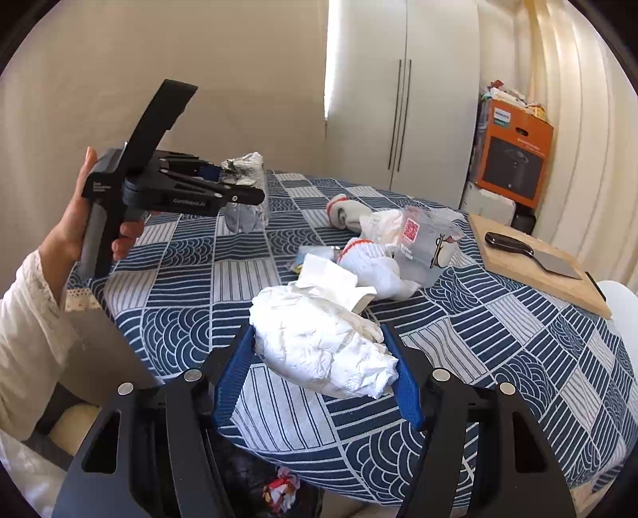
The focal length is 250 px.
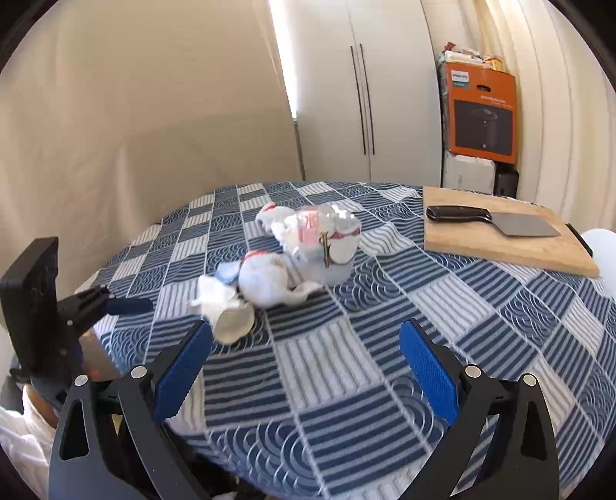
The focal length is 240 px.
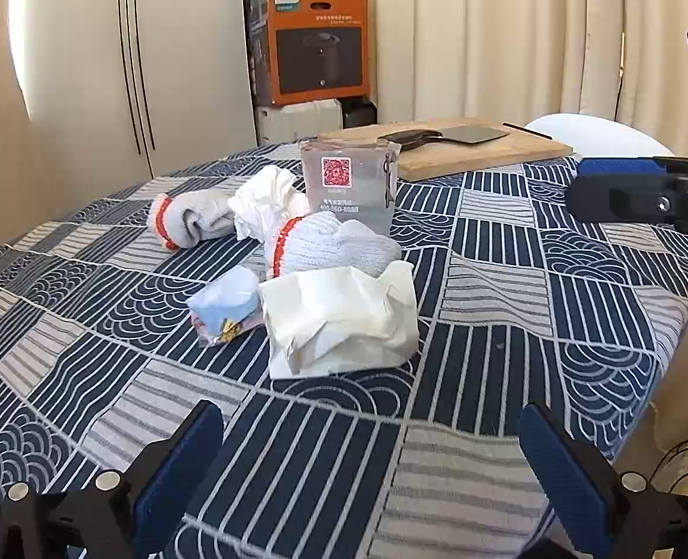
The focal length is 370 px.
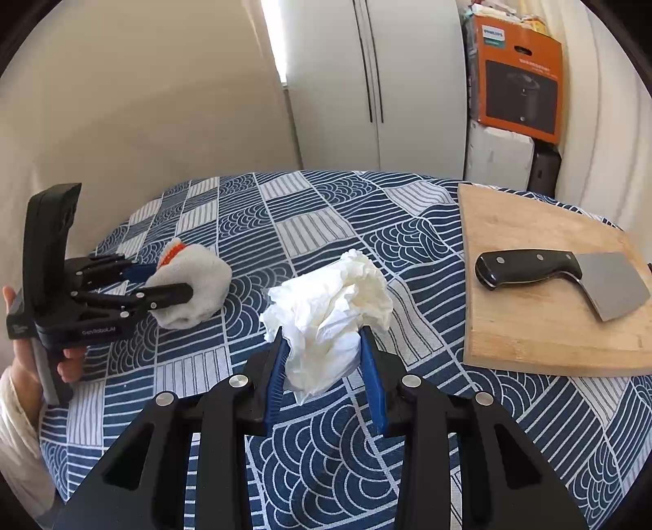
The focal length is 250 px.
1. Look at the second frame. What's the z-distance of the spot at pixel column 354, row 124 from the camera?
~1.371 metres
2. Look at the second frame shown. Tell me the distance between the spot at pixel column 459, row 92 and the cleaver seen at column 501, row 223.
~1.069 metres
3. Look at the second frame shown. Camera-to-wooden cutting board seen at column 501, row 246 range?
~0.248 metres
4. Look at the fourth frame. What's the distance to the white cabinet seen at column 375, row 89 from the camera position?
~1.036 metres
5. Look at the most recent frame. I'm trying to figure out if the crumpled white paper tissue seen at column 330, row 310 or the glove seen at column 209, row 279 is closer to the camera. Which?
The crumpled white paper tissue
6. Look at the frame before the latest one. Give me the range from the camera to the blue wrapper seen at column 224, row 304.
~0.198 metres
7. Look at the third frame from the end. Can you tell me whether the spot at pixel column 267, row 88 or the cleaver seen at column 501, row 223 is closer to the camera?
The cleaver seen at column 501, row 223
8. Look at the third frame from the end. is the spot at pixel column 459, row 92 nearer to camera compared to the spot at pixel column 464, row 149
Yes
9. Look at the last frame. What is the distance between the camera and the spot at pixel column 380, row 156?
~1.311 metres
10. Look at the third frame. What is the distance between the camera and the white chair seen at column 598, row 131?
~0.531 metres
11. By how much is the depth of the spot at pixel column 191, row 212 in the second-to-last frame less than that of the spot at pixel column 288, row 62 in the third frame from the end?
0.977 metres
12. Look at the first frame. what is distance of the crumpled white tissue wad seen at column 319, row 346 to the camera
~0.097 metres
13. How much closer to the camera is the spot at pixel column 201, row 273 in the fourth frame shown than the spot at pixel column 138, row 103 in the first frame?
0.118 metres
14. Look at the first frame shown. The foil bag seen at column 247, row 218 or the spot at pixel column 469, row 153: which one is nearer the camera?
The foil bag seen at column 247, row 218
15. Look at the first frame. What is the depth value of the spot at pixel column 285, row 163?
~0.870 metres
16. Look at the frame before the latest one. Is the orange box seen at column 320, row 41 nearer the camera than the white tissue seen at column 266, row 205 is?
No
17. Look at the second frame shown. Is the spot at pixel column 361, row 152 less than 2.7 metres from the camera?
Yes
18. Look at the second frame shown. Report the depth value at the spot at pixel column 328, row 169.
~1.623 metres
